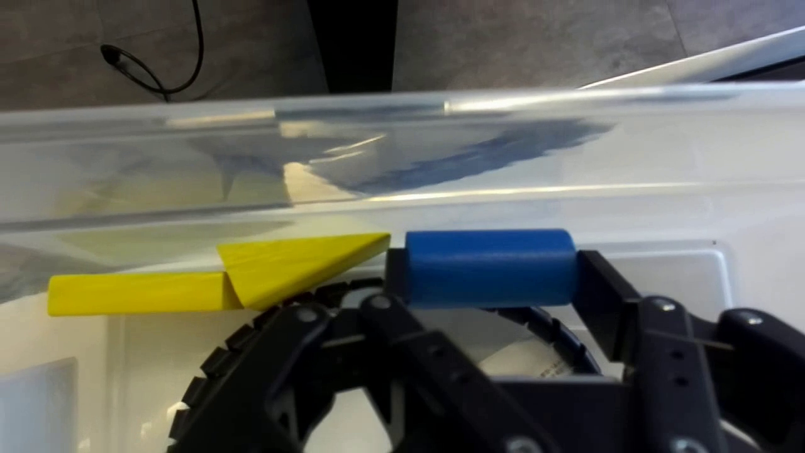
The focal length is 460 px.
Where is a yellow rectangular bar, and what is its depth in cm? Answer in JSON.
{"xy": [191, 291], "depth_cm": 16.7}
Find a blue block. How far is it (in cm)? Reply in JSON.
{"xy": [499, 268], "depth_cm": 15.4}
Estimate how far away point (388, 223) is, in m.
0.21
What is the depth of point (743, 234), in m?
0.22
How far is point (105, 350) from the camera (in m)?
0.19
